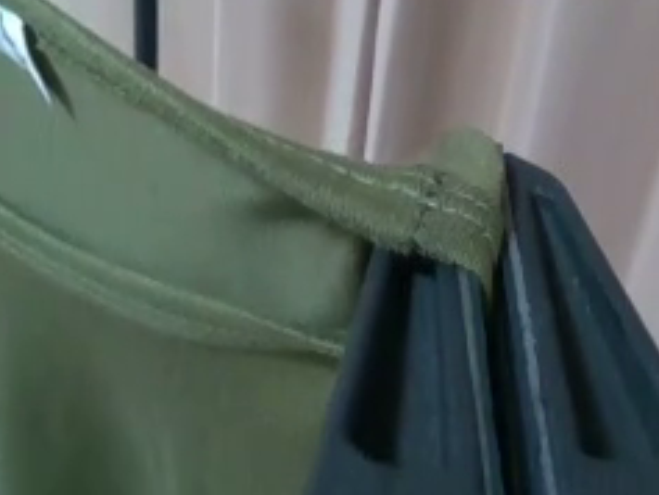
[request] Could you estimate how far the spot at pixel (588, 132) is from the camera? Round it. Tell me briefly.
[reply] 71 centimetres, roughly.
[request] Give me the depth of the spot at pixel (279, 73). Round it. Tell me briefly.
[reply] That's 87 centimetres.
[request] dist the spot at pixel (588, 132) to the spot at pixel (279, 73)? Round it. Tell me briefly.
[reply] About 31 centimetres.
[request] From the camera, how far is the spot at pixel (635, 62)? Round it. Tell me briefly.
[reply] Somewhere near 65 centimetres.
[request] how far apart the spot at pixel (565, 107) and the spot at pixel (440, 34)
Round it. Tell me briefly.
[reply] The distance is about 12 centimetres.
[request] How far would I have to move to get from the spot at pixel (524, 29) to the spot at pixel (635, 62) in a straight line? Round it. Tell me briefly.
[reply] Around 10 centimetres.
